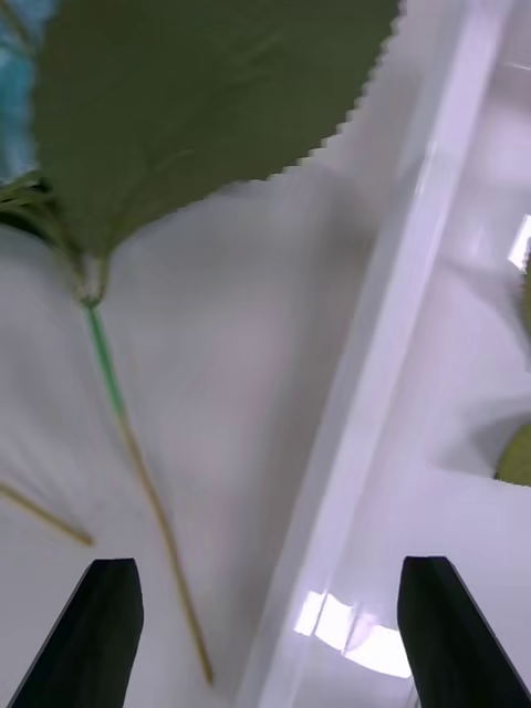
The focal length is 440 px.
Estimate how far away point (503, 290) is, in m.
0.172
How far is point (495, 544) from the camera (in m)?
0.179
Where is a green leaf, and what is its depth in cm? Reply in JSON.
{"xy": [514, 462], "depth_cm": 17.5}
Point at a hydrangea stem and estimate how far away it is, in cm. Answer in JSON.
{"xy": [100, 343], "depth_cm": 18.4}
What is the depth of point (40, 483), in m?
0.193
